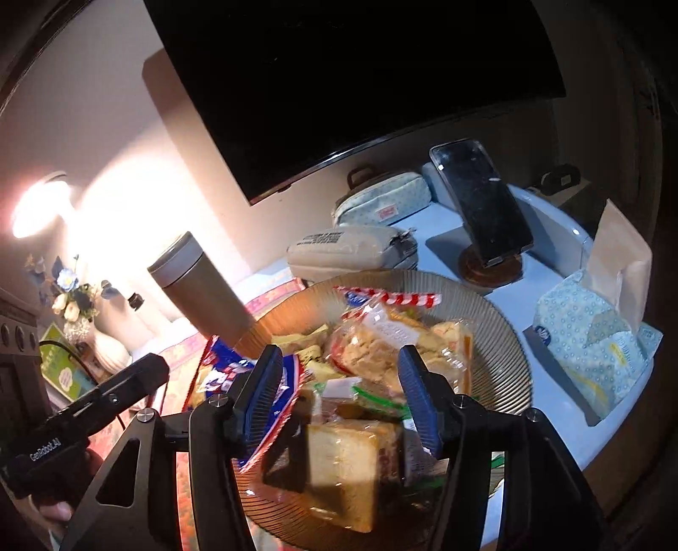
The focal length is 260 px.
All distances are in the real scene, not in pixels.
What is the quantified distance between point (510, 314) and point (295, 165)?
0.370m

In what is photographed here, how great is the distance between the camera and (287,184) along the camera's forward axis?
39.9cm

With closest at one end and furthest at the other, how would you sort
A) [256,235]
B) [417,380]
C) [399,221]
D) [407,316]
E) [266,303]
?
[417,380] → [407,316] → [266,303] → [399,221] → [256,235]

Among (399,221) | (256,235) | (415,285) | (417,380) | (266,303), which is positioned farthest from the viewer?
(256,235)

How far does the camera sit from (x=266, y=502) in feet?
0.449

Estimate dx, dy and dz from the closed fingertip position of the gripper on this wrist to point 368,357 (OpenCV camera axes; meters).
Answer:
(0.022, 0.018, 0.057)

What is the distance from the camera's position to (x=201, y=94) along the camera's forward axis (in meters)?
0.282

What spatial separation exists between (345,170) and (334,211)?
0.334ft

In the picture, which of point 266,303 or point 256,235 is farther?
point 256,235

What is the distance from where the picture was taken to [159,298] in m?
0.533

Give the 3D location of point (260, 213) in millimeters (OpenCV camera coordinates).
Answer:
(-159, -145, 515)

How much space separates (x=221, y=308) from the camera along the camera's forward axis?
277mm

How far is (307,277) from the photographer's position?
41.6 cm

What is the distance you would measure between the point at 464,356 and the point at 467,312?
5.9 cm

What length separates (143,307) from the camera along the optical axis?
0.459m

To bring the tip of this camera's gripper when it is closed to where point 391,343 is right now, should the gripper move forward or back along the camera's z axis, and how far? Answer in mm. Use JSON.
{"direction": "forward", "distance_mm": 41}

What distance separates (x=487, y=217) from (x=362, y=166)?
32.9 cm

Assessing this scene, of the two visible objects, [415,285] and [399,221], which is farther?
[399,221]

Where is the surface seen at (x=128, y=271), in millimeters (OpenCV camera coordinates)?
(-499, -28, 477)

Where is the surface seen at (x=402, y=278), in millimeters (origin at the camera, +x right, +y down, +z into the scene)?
(73, -5, 281)

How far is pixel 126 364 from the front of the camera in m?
0.518

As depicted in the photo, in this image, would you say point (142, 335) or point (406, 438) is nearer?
point (406, 438)

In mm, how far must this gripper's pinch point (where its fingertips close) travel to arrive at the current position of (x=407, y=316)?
73

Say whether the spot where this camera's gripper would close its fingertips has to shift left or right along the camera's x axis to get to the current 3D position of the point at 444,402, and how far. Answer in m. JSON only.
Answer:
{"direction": "right", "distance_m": 0.034}

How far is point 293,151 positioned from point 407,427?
39.2 centimetres

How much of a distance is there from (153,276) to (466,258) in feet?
1.294

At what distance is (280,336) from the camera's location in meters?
0.282
